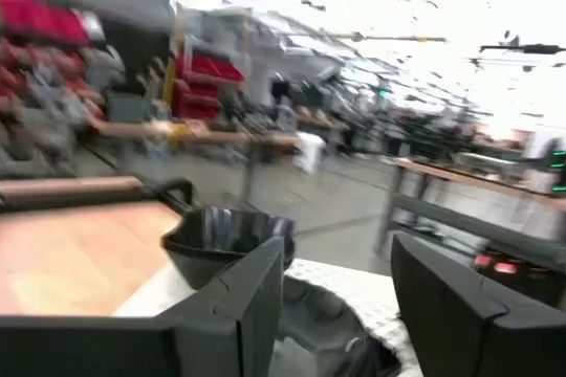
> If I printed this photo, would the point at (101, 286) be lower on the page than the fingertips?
yes
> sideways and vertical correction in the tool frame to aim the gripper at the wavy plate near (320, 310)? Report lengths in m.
left by 0.001, down by 0.076
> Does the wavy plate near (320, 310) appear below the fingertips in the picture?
yes
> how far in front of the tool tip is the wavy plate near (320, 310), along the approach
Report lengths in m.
0.061
